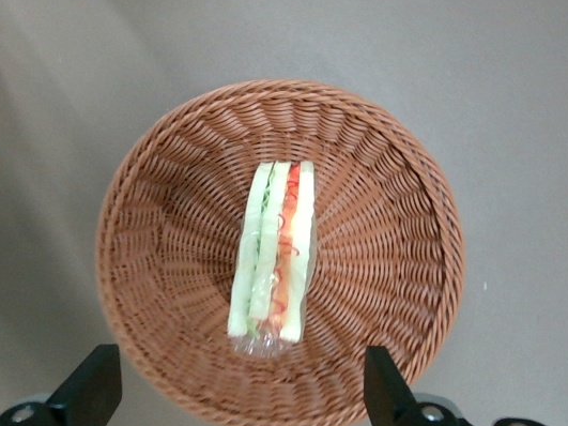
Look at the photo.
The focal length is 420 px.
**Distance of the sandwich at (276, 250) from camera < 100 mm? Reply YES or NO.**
NO.

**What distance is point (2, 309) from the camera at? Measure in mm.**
392 mm from the camera.

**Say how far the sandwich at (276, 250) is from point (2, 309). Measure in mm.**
Approximately 296 mm.

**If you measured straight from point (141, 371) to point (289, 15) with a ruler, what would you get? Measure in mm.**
Around 324 mm.

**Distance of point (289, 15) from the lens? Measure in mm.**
Around 352 mm.

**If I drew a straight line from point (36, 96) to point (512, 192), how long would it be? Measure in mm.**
Estimated: 432 mm.

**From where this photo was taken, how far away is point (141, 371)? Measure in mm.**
The camera is 341 mm from point (141, 371).

